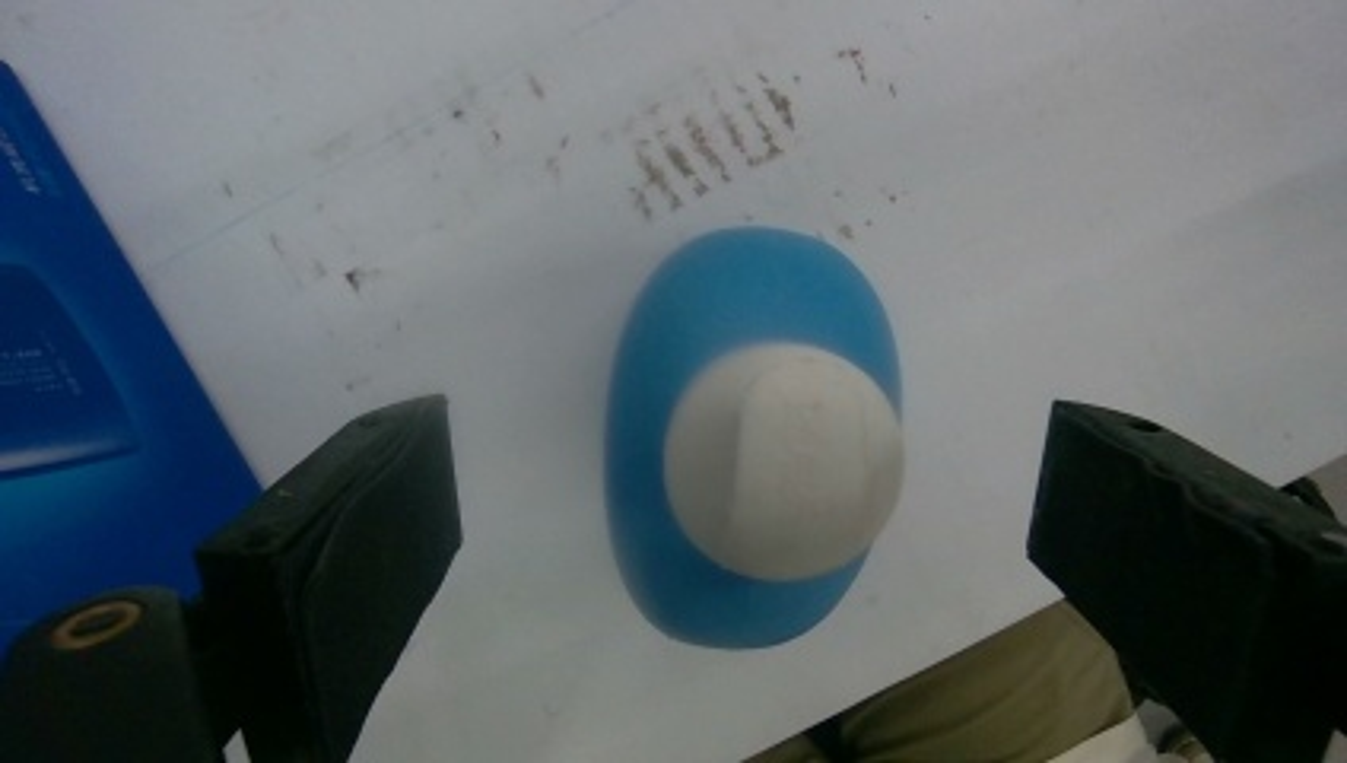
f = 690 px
What's the z-distance of the white cap located at column 783, row 440 from the camera?
=> 0.085 metres
Looking at the picture, what's the actual width of the white cap located at column 783, row 440?
=> 0.031 metres
